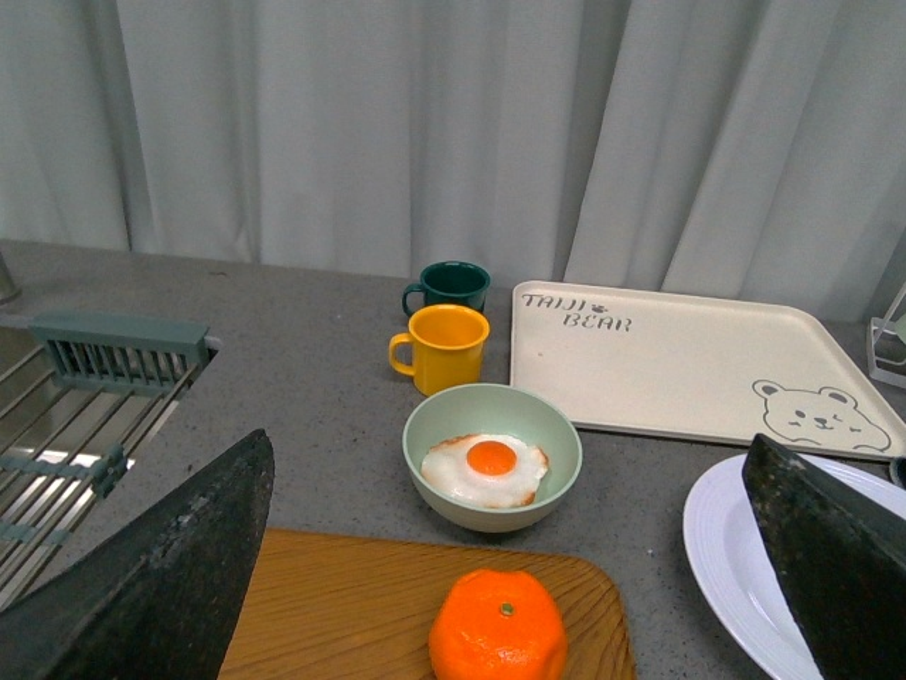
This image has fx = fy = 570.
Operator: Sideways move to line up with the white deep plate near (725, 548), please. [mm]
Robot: right 181 mm
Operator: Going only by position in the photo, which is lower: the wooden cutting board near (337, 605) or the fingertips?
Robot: the wooden cutting board near (337, 605)
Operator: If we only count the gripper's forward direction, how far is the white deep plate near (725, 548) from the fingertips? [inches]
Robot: about 7.5 in
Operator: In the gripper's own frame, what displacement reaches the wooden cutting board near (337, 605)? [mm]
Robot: left 83 mm, down 252 mm, forward 148 mm
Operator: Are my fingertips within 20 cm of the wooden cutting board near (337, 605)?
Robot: no
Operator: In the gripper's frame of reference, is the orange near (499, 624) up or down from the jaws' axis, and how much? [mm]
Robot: down 206 mm
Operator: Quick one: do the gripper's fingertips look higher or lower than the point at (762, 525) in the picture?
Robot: higher
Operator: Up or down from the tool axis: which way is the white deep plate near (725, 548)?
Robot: down
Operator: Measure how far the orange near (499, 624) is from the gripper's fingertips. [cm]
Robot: about 23.1 cm
